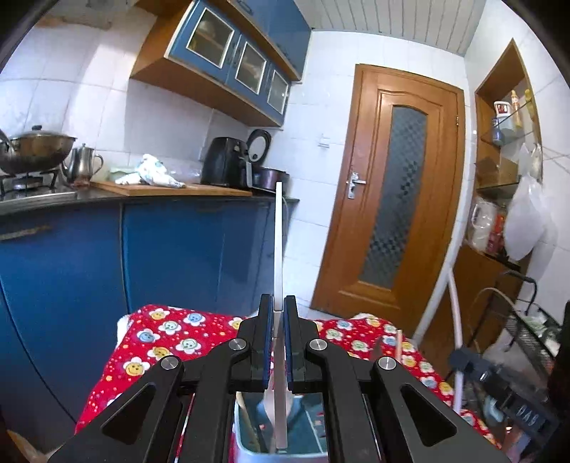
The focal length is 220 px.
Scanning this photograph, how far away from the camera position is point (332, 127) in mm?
1357

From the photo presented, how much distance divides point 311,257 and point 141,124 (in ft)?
4.503

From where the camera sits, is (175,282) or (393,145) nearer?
(175,282)

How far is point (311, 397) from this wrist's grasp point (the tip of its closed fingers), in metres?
0.113

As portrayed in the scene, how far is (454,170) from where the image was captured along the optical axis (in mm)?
1065

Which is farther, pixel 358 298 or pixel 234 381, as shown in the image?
pixel 358 298

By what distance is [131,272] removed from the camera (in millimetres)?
518

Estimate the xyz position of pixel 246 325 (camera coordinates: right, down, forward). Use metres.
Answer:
(-0.015, 0.037, 0.096)

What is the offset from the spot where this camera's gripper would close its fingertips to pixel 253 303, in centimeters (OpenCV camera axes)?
(-17.1, 34.6, 123.1)

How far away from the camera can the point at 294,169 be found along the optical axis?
1.519 metres

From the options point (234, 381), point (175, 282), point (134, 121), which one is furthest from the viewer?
point (134, 121)

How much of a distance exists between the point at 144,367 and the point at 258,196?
3.005ft

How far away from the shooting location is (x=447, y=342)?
894 millimetres

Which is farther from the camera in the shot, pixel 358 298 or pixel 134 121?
pixel 358 298

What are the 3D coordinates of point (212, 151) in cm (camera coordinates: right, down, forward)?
(-37.0, -50.5, 109.2)

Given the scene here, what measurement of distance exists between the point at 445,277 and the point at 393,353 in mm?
1173

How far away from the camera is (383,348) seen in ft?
1.256

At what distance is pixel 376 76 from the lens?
113.2 cm

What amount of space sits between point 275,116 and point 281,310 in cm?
153.7

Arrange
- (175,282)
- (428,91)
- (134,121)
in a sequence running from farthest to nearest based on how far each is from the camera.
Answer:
(428,91), (134,121), (175,282)

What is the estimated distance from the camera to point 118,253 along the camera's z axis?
1.539ft

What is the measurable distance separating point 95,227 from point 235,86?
947 mm

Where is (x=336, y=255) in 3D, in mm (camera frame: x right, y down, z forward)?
(390, 76, 1481)

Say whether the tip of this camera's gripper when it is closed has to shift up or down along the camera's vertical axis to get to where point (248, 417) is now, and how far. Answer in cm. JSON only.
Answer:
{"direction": "down", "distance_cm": 10.7}

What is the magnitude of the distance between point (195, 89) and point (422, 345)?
2.105 m

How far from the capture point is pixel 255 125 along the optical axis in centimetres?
149.1

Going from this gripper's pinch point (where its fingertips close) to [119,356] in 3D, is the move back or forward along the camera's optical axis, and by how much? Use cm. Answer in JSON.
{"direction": "forward", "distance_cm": 9.9}
